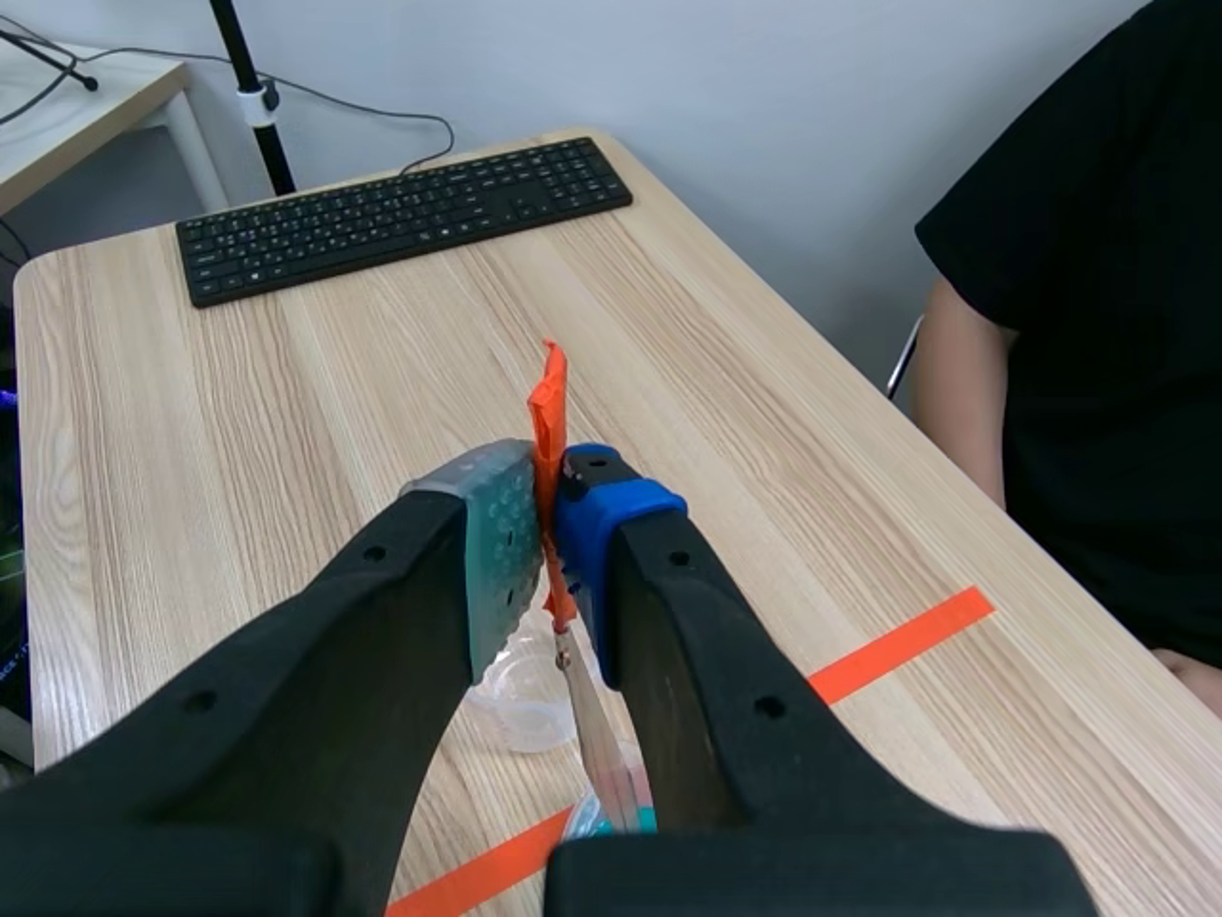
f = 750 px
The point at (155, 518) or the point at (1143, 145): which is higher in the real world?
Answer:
The point at (1143, 145)
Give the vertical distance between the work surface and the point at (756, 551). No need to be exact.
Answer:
Roughly 0.00 m
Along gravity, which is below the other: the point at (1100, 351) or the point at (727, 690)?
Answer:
The point at (1100, 351)
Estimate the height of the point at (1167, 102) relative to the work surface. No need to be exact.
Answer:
Roughly 0.20 m
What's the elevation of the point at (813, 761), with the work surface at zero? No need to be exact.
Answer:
Roughly 0.37 m
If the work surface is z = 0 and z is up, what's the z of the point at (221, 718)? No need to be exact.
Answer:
Roughly 0.37 m
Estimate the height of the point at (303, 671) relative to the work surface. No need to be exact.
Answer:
Roughly 0.36 m
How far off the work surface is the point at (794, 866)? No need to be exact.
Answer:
Roughly 0.38 m
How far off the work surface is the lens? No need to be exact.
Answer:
Roughly 0.43 m
